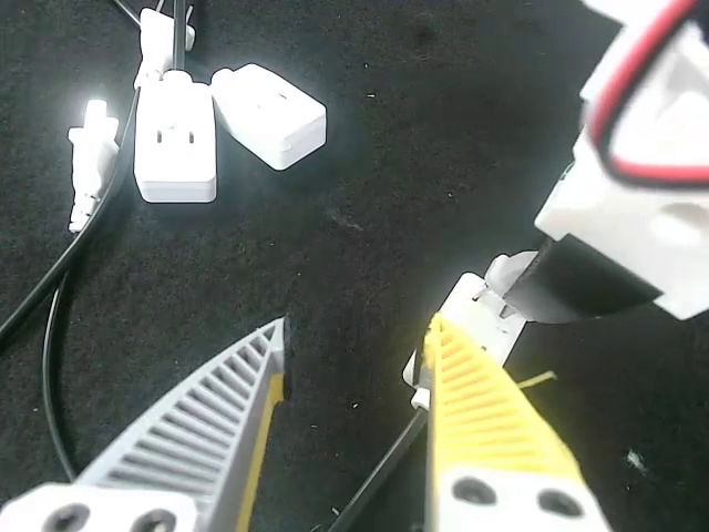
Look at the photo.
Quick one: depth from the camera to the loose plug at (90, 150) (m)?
0.20 m
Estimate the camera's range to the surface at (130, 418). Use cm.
17 cm
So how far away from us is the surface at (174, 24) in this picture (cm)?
25 cm
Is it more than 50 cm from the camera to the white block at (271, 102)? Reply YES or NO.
NO
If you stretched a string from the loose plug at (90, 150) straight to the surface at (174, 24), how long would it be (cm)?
9 cm
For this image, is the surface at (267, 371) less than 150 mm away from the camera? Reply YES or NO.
YES
